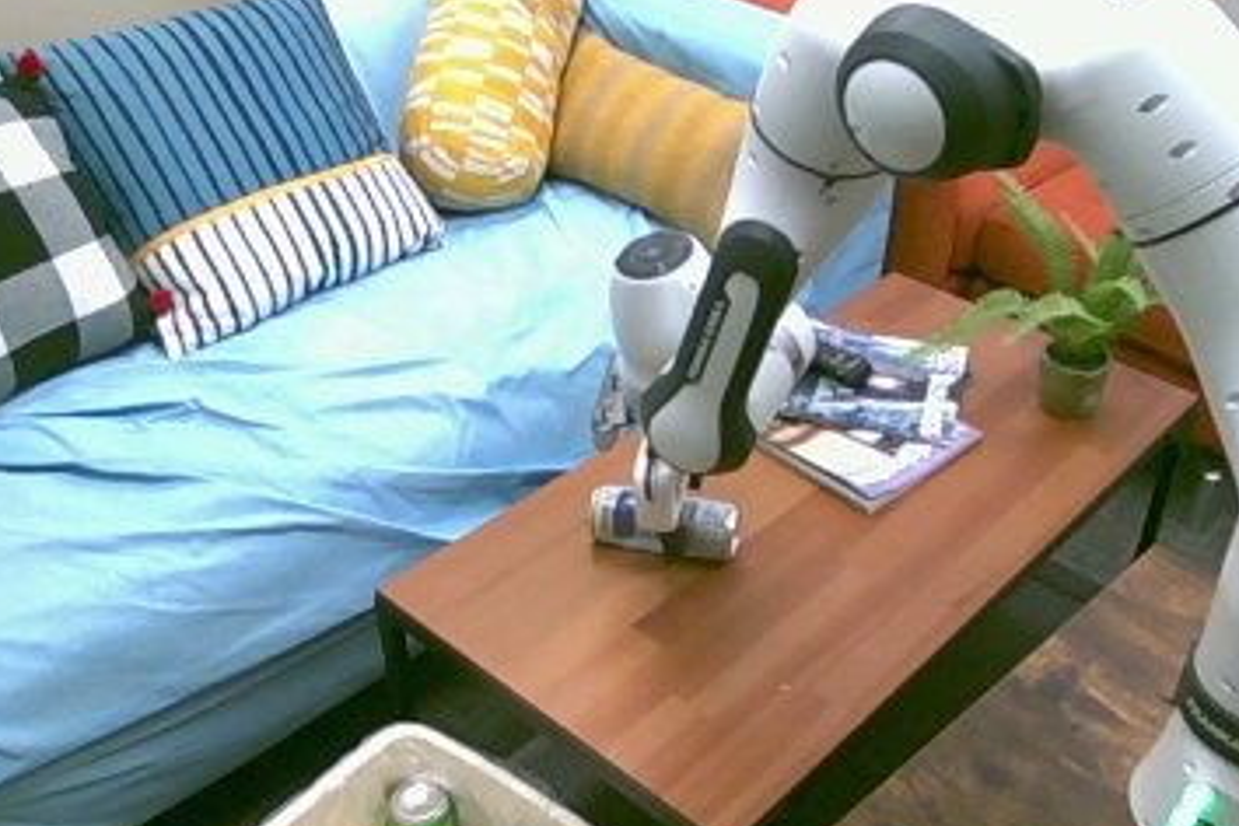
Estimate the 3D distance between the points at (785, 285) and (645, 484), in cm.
29.0
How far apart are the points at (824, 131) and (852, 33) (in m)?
0.071
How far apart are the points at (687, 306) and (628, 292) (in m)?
0.051
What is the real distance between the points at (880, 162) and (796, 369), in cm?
24.4
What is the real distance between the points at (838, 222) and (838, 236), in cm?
1.2
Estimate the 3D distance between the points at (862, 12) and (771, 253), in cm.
17.8
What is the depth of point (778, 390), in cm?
111.6
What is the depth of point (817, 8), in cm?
89.5
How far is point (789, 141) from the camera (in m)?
0.946
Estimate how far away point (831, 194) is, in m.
0.958
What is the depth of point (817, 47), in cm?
89.6
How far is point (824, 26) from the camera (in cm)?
88.8
